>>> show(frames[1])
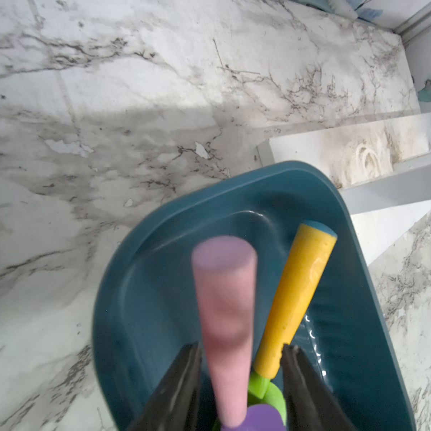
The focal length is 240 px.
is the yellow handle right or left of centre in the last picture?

right

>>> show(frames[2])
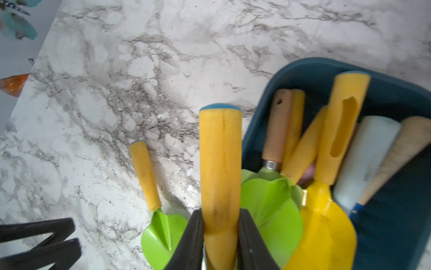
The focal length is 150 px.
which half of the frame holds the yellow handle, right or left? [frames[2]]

left

